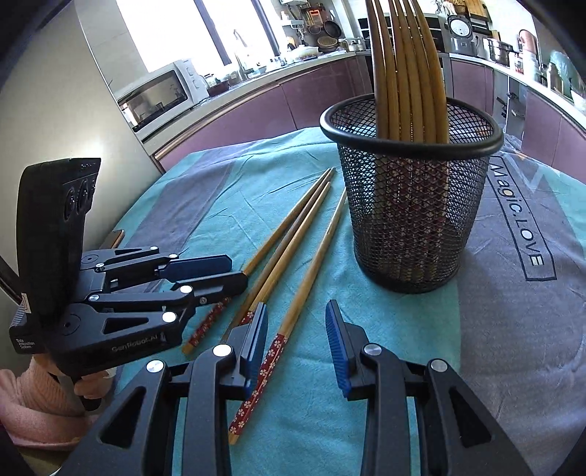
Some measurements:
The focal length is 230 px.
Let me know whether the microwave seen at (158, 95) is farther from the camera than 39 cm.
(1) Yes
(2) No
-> 1
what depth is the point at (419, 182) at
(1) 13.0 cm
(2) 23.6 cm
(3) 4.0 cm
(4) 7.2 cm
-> 4
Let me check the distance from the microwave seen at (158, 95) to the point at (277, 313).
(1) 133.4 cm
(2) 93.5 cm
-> 2
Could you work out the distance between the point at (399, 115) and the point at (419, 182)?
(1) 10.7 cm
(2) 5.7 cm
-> 2
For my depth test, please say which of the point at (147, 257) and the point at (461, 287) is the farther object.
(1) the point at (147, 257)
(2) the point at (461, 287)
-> 1
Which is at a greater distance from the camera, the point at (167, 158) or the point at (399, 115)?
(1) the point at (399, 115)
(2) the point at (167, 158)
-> 2
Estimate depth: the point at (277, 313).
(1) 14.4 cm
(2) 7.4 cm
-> 1
